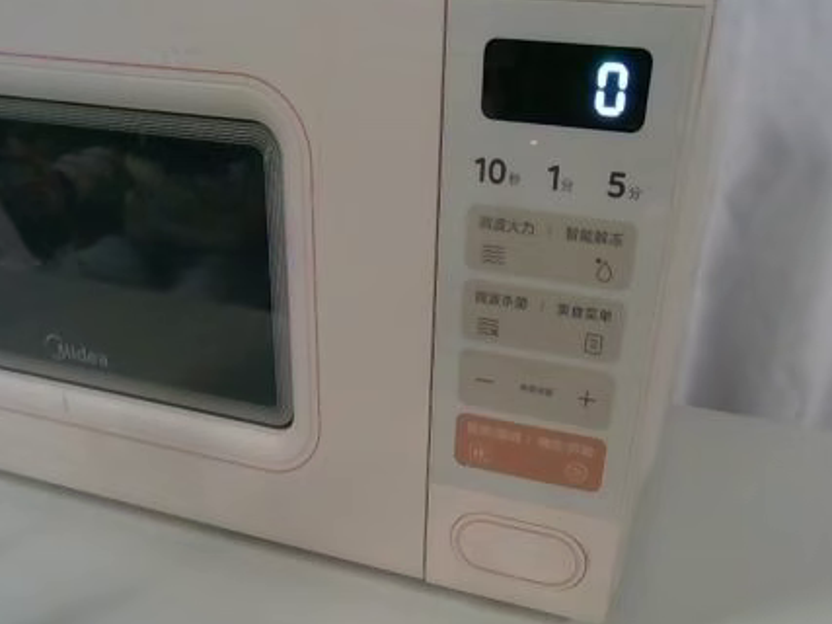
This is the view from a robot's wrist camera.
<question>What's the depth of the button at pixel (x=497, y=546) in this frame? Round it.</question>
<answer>around 12 inches</answer>
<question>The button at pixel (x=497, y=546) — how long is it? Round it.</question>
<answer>around 2 inches</answer>
